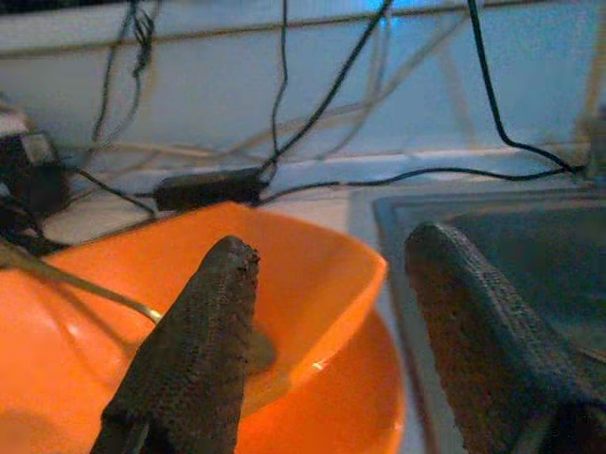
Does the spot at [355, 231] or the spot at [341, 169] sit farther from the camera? spot at [341, 169]
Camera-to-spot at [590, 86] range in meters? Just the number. 0.438
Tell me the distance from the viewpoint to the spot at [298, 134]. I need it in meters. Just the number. 0.446
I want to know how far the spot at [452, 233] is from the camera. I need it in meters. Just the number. 0.091
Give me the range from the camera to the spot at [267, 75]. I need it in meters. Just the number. 0.454
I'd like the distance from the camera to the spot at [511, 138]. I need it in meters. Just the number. 0.469
